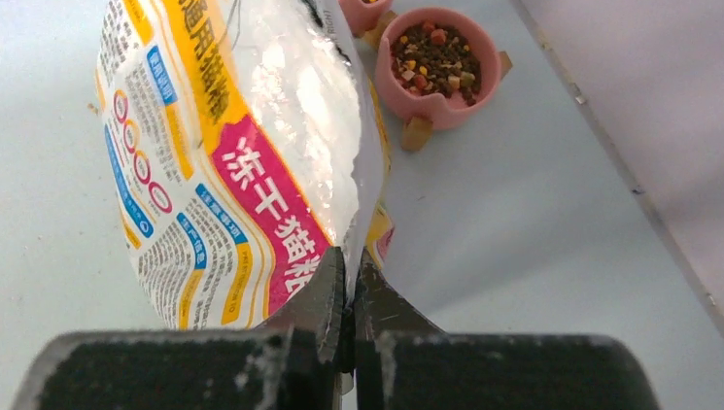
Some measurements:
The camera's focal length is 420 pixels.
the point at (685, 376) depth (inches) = 16.9
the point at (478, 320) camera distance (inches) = 16.0
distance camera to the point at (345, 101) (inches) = 5.7
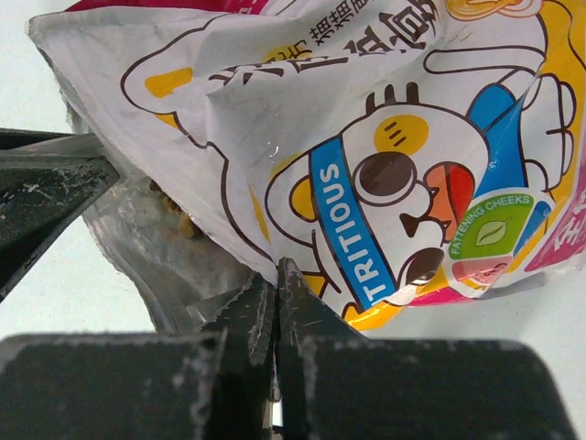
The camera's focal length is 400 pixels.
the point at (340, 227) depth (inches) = 6.7
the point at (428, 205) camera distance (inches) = 7.2
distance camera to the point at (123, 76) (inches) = 6.3
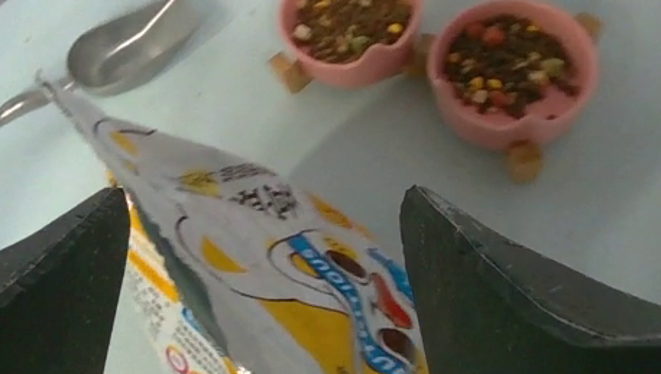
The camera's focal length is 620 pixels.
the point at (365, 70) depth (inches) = 21.2
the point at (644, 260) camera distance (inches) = 19.5
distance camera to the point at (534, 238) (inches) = 20.2
